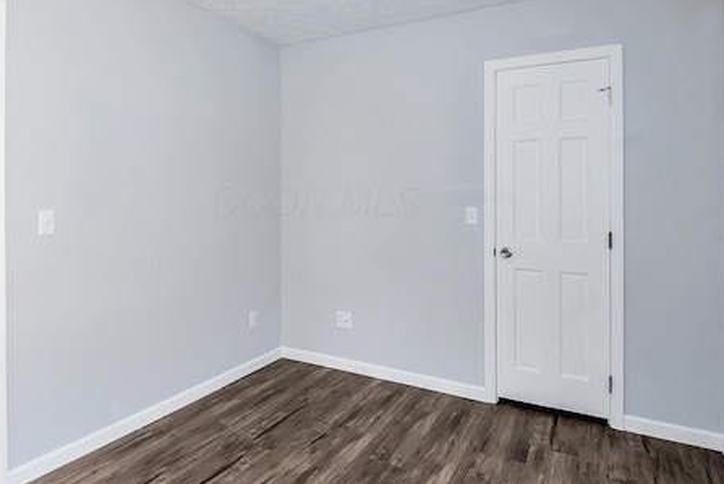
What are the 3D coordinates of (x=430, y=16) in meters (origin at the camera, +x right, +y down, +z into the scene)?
(0.47, -1.58, 3.25)

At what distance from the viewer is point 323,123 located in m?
3.74

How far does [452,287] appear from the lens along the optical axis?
3393mm

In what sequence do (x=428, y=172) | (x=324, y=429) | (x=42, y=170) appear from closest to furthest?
(x=42, y=170), (x=324, y=429), (x=428, y=172)

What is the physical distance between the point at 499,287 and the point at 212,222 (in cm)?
199

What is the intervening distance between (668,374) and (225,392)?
8.84 feet

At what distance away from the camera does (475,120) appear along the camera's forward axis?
3.22 m

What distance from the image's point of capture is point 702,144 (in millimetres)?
2735

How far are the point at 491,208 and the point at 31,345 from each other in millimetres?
2742

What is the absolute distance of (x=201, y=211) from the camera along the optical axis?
3.15 metres

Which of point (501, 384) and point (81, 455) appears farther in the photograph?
point (501, 384)

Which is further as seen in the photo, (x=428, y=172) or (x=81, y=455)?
(x=428, y=172)

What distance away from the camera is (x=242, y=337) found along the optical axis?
3600 millimetres

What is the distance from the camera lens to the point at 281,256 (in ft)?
13.1

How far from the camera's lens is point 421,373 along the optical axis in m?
3.55

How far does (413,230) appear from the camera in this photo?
11.4 feet

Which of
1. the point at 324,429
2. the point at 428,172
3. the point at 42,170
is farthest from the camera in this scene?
the point at 428,172

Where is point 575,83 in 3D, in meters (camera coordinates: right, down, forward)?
(1.28, -0.97, 2.94)

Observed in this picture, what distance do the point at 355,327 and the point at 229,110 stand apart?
191cm

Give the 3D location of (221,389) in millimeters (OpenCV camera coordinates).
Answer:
(-1004, 1028, 3357)

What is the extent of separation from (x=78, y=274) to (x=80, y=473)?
3.17 ft

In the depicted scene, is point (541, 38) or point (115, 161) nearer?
point (115, 161)

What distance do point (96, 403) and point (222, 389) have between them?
979 mm
